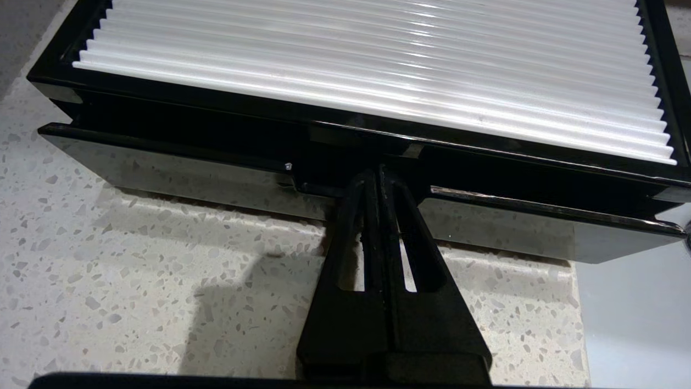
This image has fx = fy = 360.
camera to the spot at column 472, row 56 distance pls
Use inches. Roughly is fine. around 5 in
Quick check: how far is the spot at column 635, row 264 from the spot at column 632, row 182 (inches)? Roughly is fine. around 11 in
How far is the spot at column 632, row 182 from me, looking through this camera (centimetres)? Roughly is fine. around 11 cm
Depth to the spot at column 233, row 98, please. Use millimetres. around 110 mm
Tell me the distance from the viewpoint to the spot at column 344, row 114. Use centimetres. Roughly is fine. around 11 cm
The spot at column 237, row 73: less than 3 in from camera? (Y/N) N
